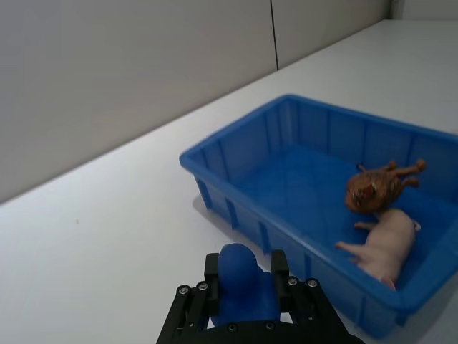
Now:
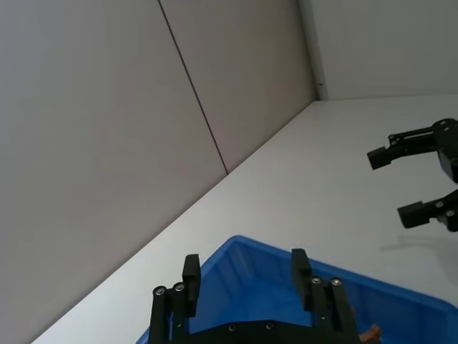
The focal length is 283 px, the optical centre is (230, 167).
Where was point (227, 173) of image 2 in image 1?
[277, 68]
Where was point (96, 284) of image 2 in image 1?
[140, 134]
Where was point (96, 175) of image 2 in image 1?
[156, 26]
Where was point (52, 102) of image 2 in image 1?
out of view
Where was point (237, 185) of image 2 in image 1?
[287, 79]
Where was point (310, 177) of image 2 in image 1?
[366, 80]
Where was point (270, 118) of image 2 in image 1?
[334, 24]
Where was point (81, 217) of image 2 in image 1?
[136, 64]
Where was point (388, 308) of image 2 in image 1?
[436, 161]
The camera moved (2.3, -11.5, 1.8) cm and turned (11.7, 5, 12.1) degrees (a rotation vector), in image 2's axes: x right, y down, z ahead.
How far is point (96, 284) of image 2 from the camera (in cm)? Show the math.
Match in image 1: (140, 134)
Lens distortion: small
Without the rotation = (140, 134) rotated by (-11.7, -5, -12.1) degrees = (113, 215)
Disparity in y = 215 − 284 = -69 px
Pixels from centre = 215 − 167 = 48 px
Depth = (focal length × move down − pixels from centre × move ahead) / disparity = (283 × (-11.5) − 48 × 1.8) / (-69) = (-3254.5 − 86.4) / (-69) = -3340.9 / (-69) = 48.4 cm
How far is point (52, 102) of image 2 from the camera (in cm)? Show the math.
Match in image 1: out of view, so can't triangulate
Estimated depth ≈ 41.0 cm
